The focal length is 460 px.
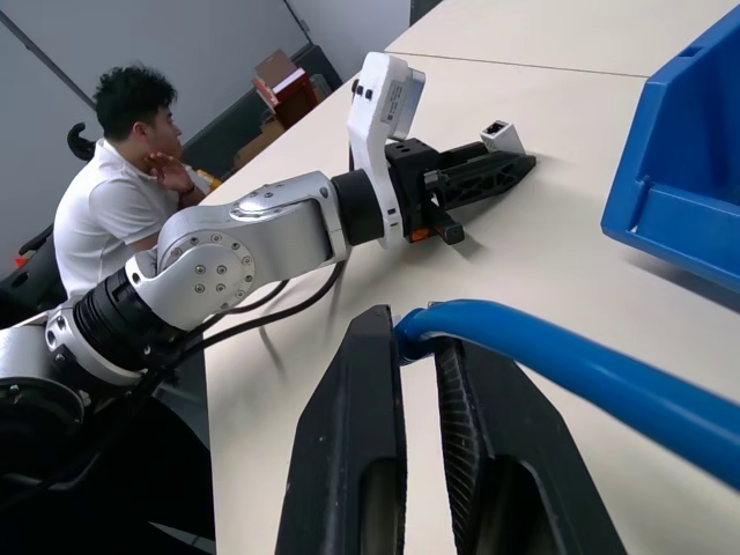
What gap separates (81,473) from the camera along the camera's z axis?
28.9 centimetres

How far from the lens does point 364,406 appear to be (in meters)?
0.07

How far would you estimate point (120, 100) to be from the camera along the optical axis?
0.95 metres

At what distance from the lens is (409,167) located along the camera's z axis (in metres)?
0.29

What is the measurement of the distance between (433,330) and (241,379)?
0.922ft

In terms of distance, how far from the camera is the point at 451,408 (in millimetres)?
74

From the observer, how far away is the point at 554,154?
303mm

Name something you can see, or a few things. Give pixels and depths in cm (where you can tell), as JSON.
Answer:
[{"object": "white shirt", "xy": [113, 192], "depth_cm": 98.0}, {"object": "blue cable", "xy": [545, 353]}]

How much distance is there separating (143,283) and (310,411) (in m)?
0.22

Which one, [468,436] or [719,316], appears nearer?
[468,436]

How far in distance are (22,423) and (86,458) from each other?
0.05m

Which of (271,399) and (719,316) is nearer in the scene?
(719,316)

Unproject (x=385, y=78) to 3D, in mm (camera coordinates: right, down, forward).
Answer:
(12, -108, 245)

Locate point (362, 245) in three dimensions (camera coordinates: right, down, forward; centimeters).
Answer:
(-0.1, -2.5, 35.7)

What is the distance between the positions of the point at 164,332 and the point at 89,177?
0.89 m

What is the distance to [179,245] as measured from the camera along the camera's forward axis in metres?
0.25

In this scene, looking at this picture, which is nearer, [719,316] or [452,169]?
[719,316]

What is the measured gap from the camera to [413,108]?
0.27 m
